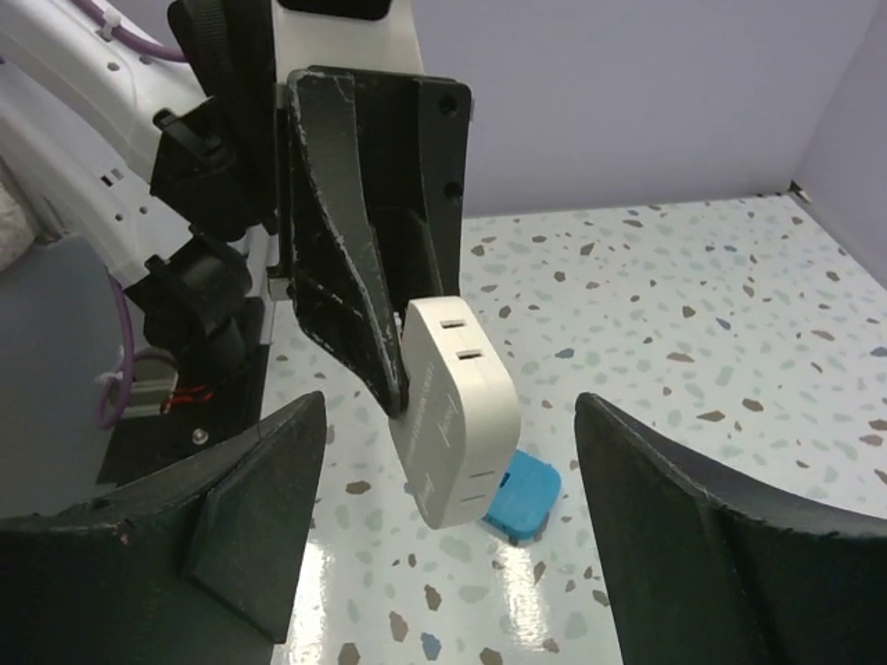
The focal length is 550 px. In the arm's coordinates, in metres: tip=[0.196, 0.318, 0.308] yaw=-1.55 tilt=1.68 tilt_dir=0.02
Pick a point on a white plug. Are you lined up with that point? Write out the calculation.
White plug: pixel (458, 432)
Going straight down, the gripper lands at: (449, 406)
Error right in the picture ≈ 0.002 m
Error up in the picture ≈ -0.008 m
Picture right, in the arm's axes = (cos(yaw), sin(yaw)) = (cos(-1.55), sin(-1.55)) = (0.021, -1.000)
Picture up, in the arm's axes = (-sin(yaw), cos(yaw)) = (1.000, 0.021)
Move = error right × picture right + error up × picture up = 0.002 × (0.021, -1.000) + (-0.008) × (1.000, 0.021) = (-0.008, -0.002) m
Target = tip + move = (0.196, 0.318) + (-0.008, -0.002) = (0.188, 0.316) m
Distance to move = √((-0.008)² + (-0.002)²) = 0.008 m
Lined up (within 0.02 m)? 0.008 < 0.02, so yes
